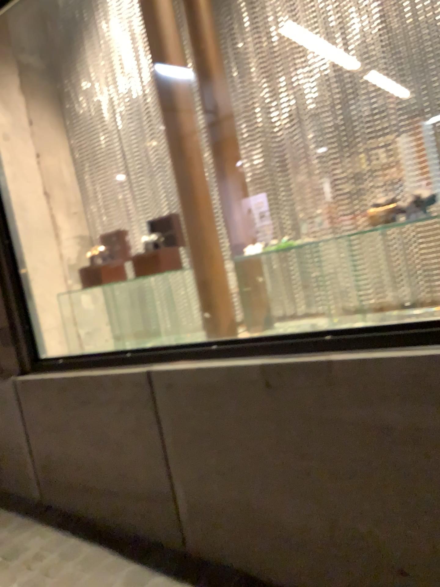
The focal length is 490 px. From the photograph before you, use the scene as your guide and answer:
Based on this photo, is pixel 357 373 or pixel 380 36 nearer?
pixel 357 373

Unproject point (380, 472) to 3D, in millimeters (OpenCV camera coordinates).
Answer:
(434, 498, 1330)

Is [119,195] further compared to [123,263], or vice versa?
[119,195]

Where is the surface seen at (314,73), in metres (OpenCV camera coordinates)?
(0.36, -0.82, 1.89)

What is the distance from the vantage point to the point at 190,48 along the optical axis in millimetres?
1803

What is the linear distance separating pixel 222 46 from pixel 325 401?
1.49 meters

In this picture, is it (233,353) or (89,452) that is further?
(89,452)

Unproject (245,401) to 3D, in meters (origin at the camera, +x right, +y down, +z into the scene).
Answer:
(0.08, 0.35, 1.54)

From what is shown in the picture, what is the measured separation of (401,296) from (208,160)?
86 cm

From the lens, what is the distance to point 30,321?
222 centimetres

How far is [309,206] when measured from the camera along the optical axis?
2.00m

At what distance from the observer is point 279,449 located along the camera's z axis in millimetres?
1499

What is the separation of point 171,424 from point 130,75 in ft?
5.35

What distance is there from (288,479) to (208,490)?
329 millimetres

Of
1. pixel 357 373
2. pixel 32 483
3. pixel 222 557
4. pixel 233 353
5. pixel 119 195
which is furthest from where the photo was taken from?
pixel 119 195

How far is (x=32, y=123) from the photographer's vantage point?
2.43 m

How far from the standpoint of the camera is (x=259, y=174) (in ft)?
6.90

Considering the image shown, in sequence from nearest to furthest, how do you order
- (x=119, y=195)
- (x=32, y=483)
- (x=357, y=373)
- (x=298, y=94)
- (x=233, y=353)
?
(x=357, y=373)
(x=233, y=353)
(x=298, y=94)
(x=32, y=483)
(x=119, y=195)

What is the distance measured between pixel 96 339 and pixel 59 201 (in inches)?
28.9

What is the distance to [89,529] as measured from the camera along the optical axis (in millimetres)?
1945

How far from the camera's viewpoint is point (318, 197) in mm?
1963

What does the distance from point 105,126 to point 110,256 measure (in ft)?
2.27

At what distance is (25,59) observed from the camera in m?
2.41
